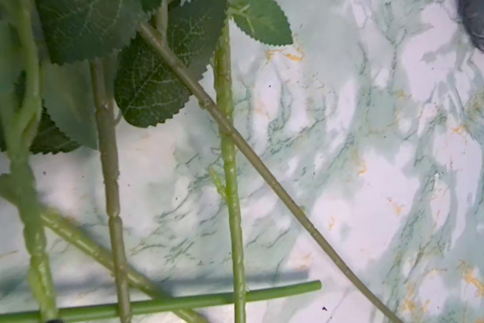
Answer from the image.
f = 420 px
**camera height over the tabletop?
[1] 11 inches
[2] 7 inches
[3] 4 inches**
[2] 7 inches

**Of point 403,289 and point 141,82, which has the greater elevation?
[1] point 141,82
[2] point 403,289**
[1] point 141,82

